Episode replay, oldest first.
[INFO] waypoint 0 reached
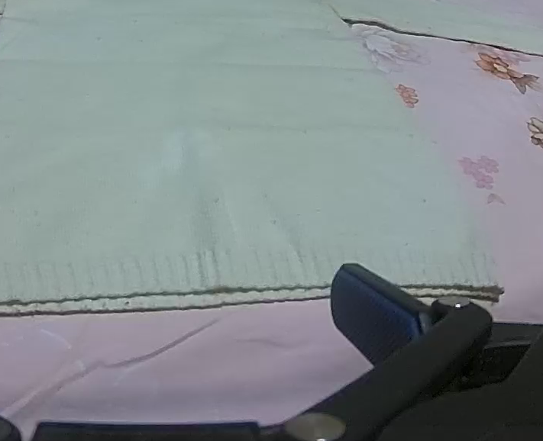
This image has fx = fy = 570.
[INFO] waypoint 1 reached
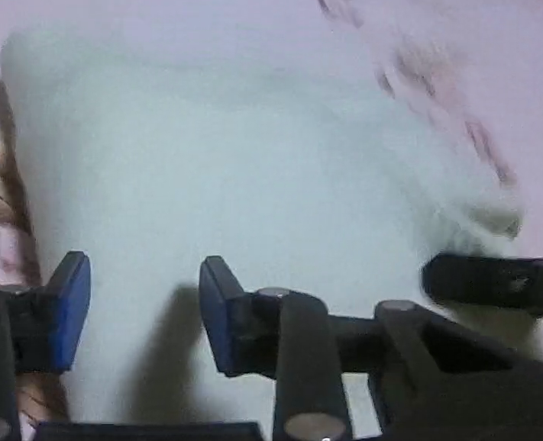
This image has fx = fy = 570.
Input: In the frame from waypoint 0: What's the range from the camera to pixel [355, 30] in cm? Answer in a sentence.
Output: Pixel [355, 30] sits 60.5 cm from the camera.
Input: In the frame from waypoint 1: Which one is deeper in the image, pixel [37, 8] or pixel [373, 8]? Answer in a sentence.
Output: Between pixel [37, 8] and pixel [373, 8], the one that lies farther from the camera is pixel [373, 8].
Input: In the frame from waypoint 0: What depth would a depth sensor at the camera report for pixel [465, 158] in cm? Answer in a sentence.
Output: By my estimate, pixel [465, 158] is 45.8 cm from the camera.
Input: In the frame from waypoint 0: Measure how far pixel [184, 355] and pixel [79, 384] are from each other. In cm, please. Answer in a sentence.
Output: From pixel [184, 355] to pixel [79, 384] it is 5.5 cm.
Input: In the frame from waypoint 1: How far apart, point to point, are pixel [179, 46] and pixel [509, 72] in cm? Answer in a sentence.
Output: Taking depth into account, pixel [179, 46] and pixel [509, 72] are 39.9 cm apart.
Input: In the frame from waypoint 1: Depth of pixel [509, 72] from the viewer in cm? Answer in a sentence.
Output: The distance from the camera to pixel [509, 72] comes out to 57.2 cm.
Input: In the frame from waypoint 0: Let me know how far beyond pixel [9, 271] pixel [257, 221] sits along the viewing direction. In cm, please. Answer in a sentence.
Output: The difference in camera distance, pixel [257, 221] minus pixel [9, 271], is 6.8 cm.
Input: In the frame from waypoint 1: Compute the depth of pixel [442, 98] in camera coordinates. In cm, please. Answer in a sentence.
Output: The picture puts pixel [442, 98] at a depth of 46.1 cm.
